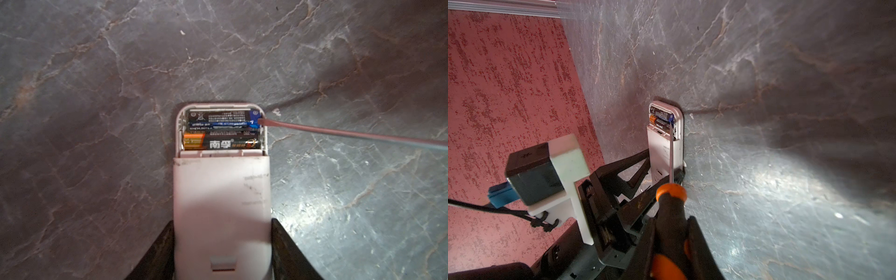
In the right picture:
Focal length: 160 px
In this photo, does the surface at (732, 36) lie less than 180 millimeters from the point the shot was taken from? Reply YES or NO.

YES

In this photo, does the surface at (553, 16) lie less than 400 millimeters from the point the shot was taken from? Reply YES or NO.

NO

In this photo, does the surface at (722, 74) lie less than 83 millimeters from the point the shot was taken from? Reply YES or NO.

NO

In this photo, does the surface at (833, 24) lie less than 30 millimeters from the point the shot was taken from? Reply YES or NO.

NO

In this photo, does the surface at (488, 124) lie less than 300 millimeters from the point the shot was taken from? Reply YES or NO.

NO

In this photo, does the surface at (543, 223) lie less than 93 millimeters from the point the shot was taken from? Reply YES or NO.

NO

